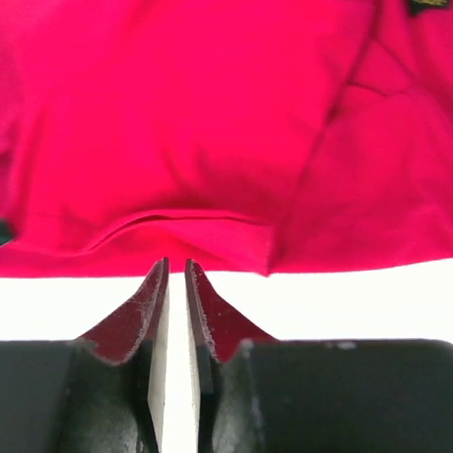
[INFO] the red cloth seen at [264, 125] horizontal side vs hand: right
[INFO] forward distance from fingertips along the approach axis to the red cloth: 8.1 centimeters
